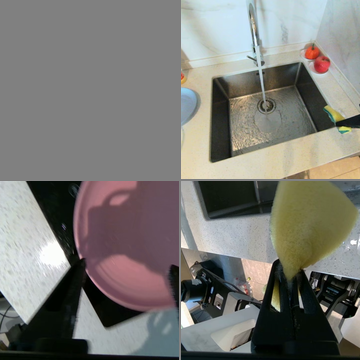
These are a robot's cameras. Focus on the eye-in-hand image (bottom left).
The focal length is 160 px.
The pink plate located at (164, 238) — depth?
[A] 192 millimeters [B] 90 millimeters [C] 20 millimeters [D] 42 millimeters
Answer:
A
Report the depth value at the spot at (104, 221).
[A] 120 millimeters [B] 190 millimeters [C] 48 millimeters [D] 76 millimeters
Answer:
B
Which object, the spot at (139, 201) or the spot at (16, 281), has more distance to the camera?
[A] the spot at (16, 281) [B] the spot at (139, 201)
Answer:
A
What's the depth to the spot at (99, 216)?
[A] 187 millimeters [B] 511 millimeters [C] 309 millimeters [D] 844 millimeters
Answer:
A
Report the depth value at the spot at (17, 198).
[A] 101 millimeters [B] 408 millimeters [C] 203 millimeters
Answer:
C
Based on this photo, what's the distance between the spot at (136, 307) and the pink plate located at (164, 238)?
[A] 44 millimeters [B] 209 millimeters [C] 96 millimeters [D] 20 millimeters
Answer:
C
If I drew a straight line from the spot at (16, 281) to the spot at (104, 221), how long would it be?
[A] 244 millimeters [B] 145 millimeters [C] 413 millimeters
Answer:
B
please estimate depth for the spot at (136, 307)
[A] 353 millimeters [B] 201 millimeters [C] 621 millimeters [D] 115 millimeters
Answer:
B
